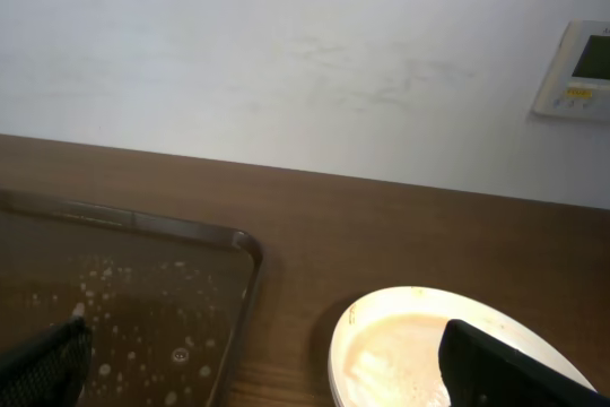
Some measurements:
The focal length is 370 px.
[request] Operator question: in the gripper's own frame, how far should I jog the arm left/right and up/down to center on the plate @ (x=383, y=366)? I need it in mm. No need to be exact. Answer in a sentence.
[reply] In gripper coordinates, pointing the fingers straight at the plate @ (x=383, y=366) calls for a shift of 93 mm to the right and 163 mm down.
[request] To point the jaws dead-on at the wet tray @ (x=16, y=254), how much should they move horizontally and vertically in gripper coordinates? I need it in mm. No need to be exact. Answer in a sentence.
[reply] You'd move 256 mm to the left and 133 mm down.
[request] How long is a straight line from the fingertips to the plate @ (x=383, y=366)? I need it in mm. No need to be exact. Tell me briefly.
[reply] Around 231 mm to the plate.
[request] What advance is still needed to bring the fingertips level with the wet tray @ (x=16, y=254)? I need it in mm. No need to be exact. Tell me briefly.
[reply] Something like 244 mm.
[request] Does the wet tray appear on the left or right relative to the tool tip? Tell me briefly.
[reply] left
